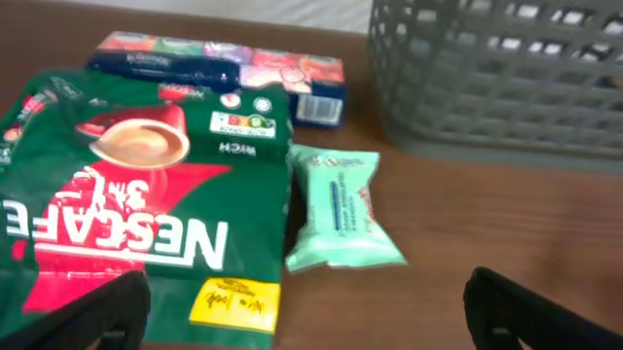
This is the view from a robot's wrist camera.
- left or right from the fingertips to the basket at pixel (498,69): right
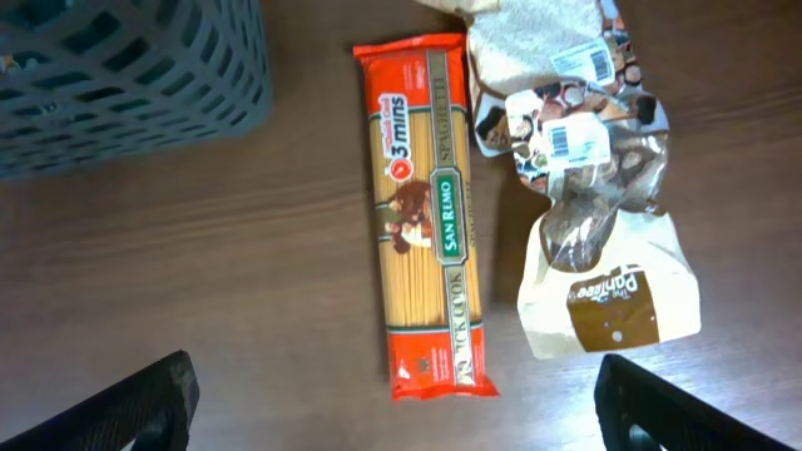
- left or right from the fingertips to the spaghetti pack at pixel (414,68): right
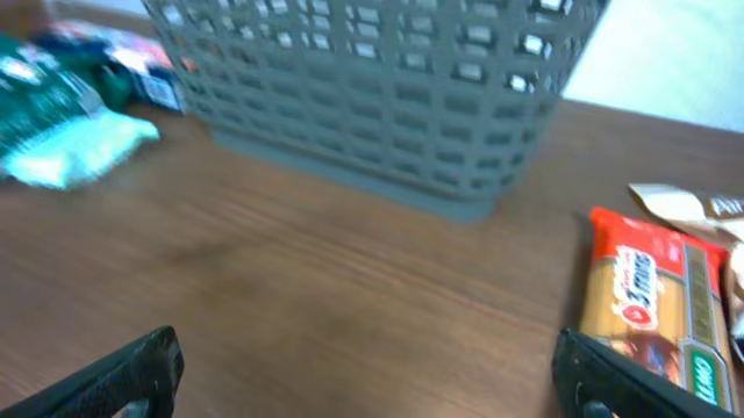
- left or right from the fingertips to the basket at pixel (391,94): right
